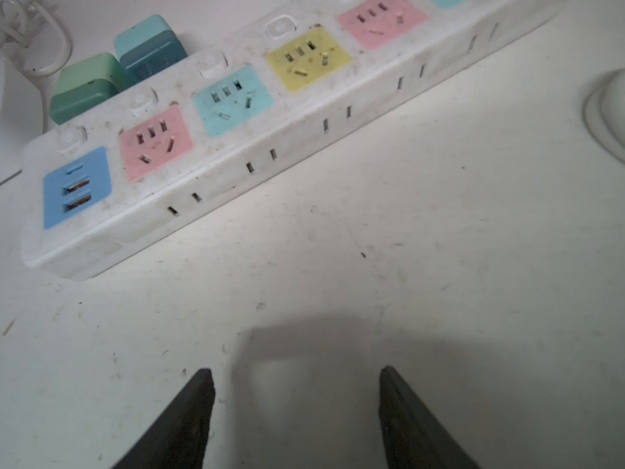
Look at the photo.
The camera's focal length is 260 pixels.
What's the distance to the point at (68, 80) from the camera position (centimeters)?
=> 16.0
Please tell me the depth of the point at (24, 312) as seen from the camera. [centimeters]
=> 13.1
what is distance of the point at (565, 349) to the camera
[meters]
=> 0.099
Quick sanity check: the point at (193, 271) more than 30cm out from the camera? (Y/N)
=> N.
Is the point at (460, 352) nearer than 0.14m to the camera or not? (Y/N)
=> Y.
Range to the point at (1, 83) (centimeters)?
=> 16.6
